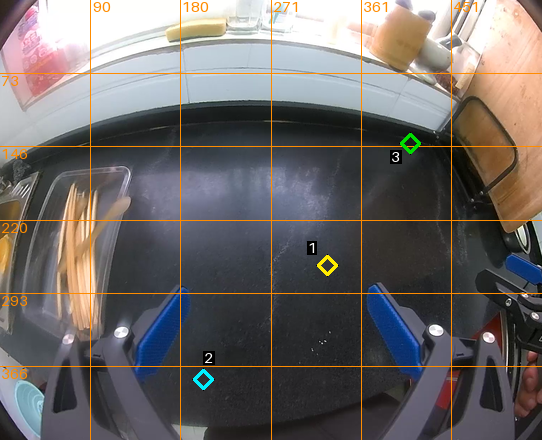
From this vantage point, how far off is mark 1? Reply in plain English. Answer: I'd say 29.6cm.
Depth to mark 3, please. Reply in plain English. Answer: 47.2cm or so.
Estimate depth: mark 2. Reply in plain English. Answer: 20.8cm or so.
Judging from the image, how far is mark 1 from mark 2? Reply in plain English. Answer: Close to 22.9cm.
